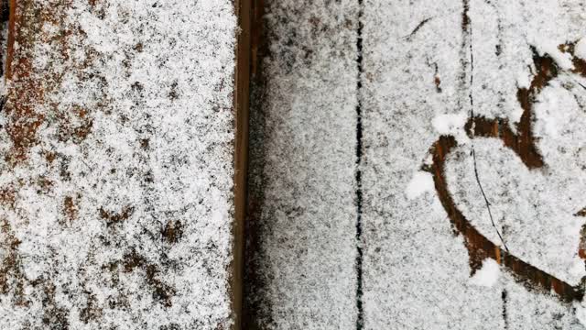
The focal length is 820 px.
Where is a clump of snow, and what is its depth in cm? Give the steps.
Location: (451, 126)
Edge pixels: (433, 118), (465, 132)
Size in pixels = sqrt((465 - 433)^2 + (132 - 118)^2) = 35 px
Physical size ≈ 3.0 cm
Distance from the camera = focal length * physical size / size in pixels = 820 * 3.0 / 35 = 70.3 cm
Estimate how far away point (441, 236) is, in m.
0.699
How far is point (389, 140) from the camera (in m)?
0.707
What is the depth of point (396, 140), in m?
0.707
